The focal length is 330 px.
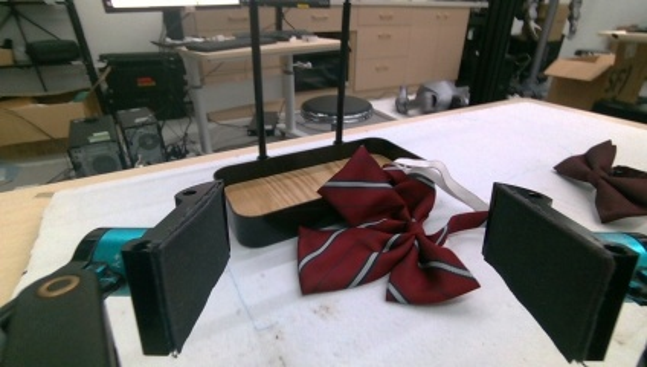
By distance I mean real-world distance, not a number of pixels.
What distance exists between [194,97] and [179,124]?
3.245ft

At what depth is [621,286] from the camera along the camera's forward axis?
0.06 m

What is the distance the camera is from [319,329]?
19.4 centimetres

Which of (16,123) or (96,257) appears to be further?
(16,123)

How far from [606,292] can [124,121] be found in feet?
5.75

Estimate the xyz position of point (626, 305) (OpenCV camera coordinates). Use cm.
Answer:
(19.7, 8.0, 21.3)

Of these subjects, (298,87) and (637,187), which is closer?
(637,187)

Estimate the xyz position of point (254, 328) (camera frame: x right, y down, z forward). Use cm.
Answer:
(-4.0, 8.6, 19.4)

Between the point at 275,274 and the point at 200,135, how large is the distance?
1.71m

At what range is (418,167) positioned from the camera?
0.30 m

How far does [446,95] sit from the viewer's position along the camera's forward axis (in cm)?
245.9

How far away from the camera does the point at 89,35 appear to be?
2409 mm

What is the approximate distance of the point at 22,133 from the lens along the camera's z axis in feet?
6.16

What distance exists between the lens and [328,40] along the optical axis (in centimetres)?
171.2

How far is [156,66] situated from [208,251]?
272.9 centimetres

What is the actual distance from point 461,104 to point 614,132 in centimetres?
209.7

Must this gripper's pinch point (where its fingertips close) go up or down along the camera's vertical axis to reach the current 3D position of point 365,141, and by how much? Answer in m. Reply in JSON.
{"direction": "up", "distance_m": 0.054}

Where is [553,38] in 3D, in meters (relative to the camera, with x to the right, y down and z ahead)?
(2.338, -1.446, 3.315)

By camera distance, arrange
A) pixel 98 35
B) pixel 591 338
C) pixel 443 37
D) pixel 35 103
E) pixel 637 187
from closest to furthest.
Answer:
pixel 591 338, pixel 637 187, pixel 35 103, pixel 98 35, pixel 443 37

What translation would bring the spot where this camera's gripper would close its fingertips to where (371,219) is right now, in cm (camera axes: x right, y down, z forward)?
(3.1, 2.5, 16.5)

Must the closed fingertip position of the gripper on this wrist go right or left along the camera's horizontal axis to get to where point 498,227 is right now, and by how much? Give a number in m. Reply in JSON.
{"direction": "right", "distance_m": 0.040}

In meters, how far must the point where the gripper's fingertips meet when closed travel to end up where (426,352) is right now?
0.12

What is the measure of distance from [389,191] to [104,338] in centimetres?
25.0

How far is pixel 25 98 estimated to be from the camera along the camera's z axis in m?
2.03

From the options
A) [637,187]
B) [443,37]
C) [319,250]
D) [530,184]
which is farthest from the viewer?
[443,37]

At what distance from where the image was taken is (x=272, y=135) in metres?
2.26

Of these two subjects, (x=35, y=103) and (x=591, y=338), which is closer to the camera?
(x=591, y=338)
